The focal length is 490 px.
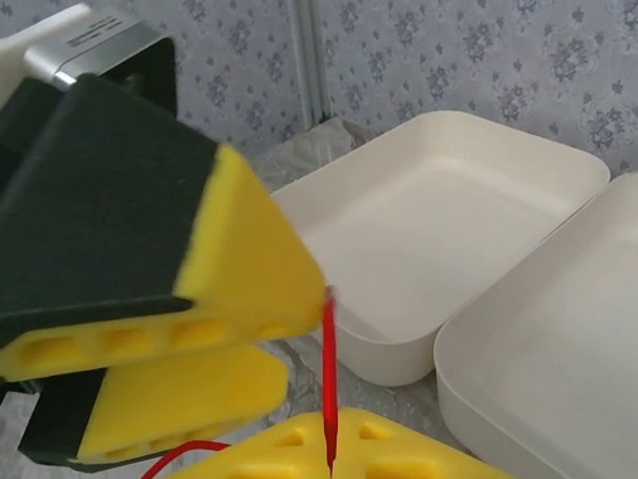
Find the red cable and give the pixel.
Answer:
(329,377)

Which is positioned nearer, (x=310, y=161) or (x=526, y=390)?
(x=526, y=390)

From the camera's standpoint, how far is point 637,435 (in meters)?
0.366

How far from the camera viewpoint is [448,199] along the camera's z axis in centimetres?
63.1

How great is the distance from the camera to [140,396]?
14.7 centimetres

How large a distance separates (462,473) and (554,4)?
0.584 meters

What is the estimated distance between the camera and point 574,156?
546 millimetres

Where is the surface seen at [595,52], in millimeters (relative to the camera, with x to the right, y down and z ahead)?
(291, -197, 514)

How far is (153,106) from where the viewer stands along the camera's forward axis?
97 mm

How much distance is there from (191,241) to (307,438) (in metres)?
0.038

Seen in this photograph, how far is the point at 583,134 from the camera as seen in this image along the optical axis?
56.5 centimetres

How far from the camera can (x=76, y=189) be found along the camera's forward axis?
83mm

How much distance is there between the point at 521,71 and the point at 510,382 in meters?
0.375

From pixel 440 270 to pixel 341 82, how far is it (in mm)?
442

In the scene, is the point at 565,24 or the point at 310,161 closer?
the point at 565,24

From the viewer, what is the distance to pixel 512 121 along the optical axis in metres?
0.628

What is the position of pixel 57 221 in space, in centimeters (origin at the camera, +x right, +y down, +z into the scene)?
(-4.2, -0.3, 7.9)

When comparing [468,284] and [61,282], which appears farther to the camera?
[468,284]
